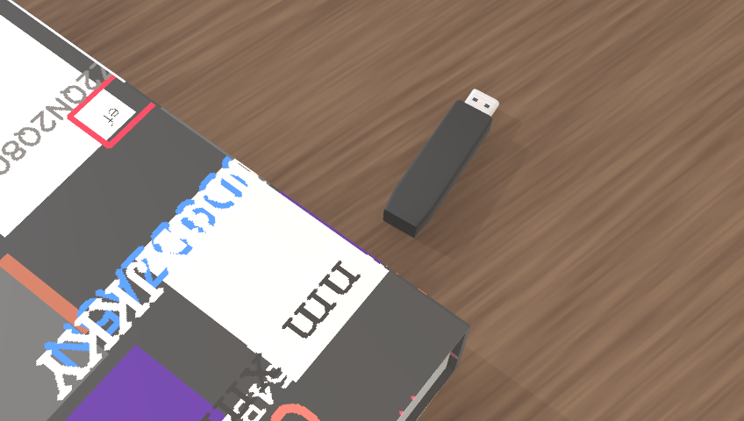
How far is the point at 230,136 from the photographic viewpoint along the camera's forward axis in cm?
28.2

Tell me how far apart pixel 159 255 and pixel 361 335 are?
49mm

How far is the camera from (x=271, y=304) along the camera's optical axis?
0.231 meters

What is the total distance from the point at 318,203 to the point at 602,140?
0.259ft

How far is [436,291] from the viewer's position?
0.263 m

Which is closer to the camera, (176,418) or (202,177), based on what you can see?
(176,418)

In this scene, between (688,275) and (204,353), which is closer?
(204,353)

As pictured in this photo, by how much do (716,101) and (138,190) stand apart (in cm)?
15.9

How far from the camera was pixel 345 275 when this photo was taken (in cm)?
23.4

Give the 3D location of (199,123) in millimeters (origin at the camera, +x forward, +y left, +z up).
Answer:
(284, 46, 23)

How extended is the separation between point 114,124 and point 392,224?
7.3 centimetres

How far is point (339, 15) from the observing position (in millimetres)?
302

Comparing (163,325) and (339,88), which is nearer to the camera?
(163,325)

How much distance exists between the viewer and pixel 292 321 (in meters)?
0.229

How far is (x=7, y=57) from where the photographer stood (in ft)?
0.847

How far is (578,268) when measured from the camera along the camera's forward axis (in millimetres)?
267

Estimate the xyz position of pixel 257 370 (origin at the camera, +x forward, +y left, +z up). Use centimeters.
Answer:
(22.4, 2.4, -3.4)
